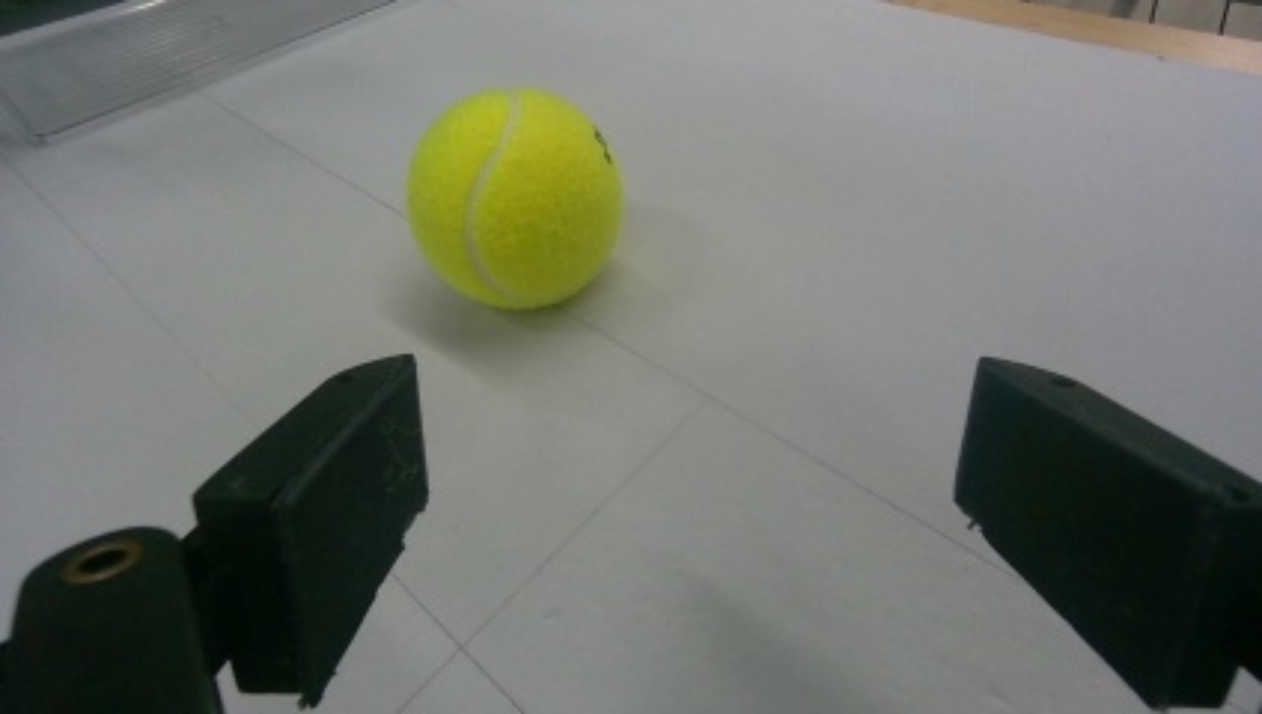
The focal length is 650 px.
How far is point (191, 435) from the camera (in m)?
0.193
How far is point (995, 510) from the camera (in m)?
0.091
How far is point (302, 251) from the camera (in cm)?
25.0
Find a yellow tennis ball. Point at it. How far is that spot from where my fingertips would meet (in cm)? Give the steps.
Where the fingertips would meet: pixel (680, 406), depth: about 11.2 cm
Yellow tennis ball: pixel (513, 185), depth: about 17.4 cm
Forward = object depth - fingertip depth = 17.4 - 11.2 = 6.2 cm
Right of the fingertips: about -4.0 cm
Down from the fingertips: about -5.5 cm
Total distance = sqrt(forward^2 + right^2 + down^2) = sqrt(6.2^2 + (-4.0)^2 + (-5.5)^2) = 9.2 cm
